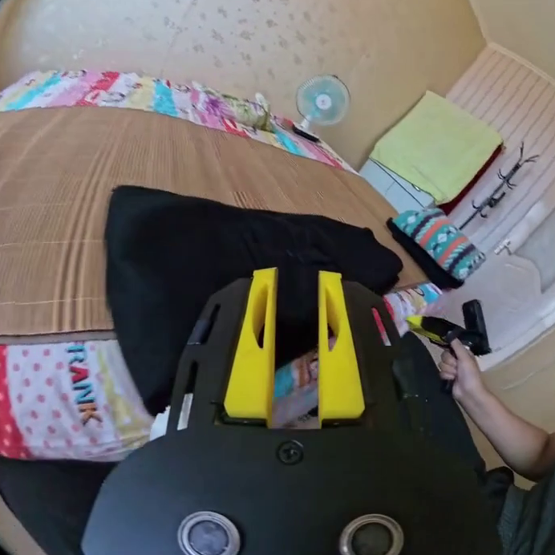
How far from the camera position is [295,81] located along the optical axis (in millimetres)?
1213

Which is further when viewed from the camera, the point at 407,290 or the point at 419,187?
the point at 419,187

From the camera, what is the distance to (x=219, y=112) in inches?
34.02

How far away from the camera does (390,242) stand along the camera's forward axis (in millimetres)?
730

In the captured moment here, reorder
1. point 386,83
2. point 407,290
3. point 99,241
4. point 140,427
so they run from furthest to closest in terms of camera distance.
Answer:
point 386,83 → point 407,290 → point 99,241 → point 140,427

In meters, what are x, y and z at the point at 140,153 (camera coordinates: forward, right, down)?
(0.414, -0.312, -0.273)

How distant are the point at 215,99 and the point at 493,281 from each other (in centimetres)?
244.0

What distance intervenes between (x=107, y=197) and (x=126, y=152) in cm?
18.2

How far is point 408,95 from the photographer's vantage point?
145.8 centimetres

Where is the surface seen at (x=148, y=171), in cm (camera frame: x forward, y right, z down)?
(39.1, -26.5, -21.2)

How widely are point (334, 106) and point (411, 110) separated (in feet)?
3.834

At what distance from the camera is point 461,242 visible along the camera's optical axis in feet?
1.950

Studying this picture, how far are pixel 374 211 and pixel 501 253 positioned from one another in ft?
5.282

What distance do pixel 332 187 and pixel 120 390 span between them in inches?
34.34

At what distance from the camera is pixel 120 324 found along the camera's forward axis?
191mm

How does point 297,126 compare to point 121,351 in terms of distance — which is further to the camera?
point 297,126

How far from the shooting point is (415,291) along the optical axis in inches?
22.87

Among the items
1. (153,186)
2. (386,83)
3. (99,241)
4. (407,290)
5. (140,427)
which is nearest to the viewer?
(140,427)

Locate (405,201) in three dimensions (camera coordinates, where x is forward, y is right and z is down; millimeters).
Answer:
(1700, 1101, -664)

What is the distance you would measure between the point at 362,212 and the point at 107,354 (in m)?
0.838

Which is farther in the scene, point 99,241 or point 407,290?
point 407,290

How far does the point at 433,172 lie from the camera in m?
1.507

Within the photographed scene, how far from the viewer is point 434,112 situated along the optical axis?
142.6 cm
